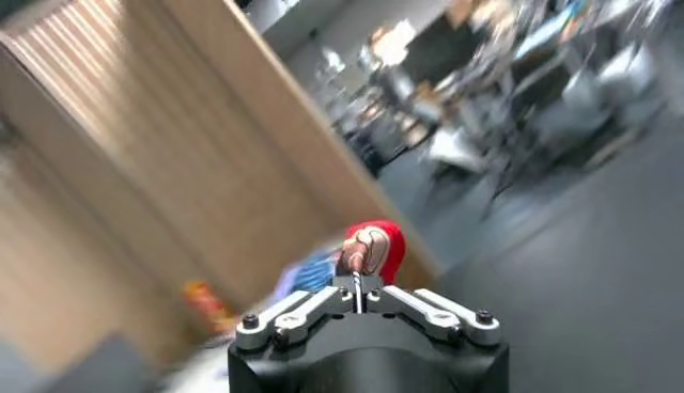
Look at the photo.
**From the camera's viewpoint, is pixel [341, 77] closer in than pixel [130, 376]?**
Nope.

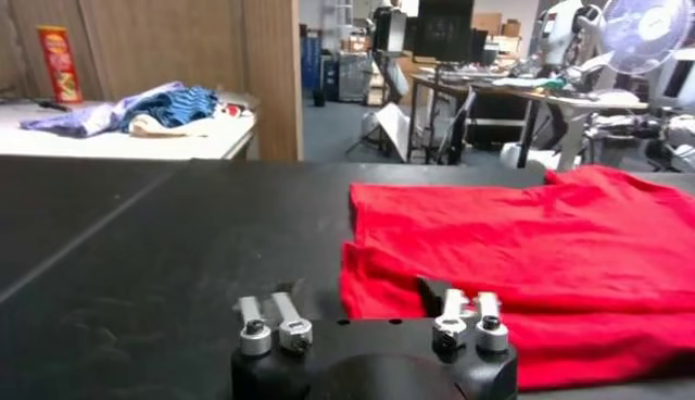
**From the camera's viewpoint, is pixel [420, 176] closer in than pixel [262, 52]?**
Yep.

